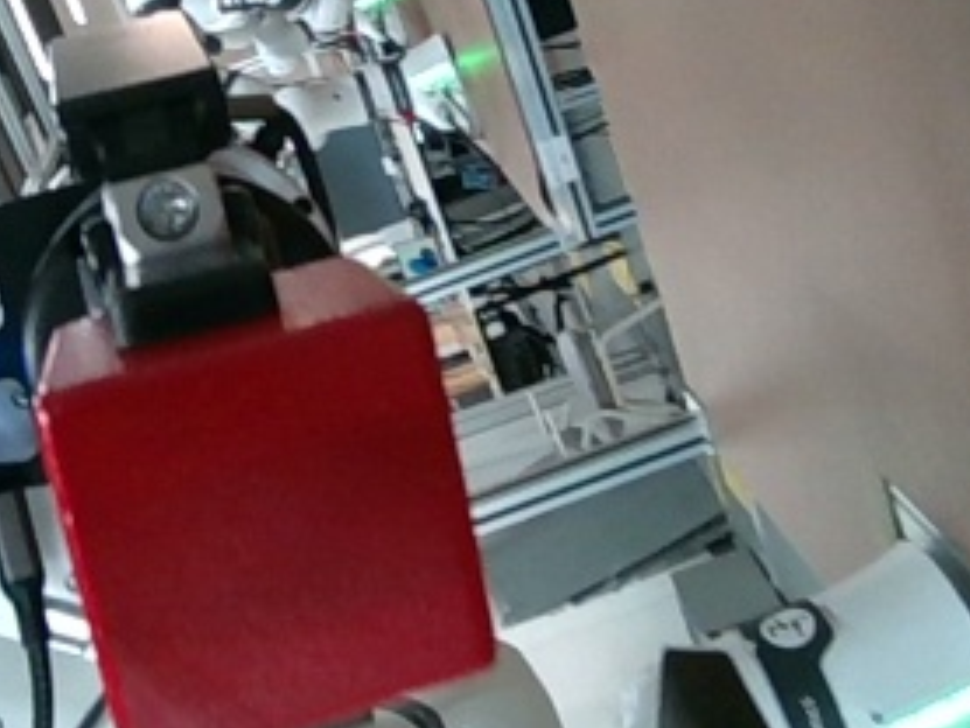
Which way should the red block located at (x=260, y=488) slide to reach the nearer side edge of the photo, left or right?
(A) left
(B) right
A

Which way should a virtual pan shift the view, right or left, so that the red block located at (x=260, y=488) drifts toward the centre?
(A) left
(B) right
A

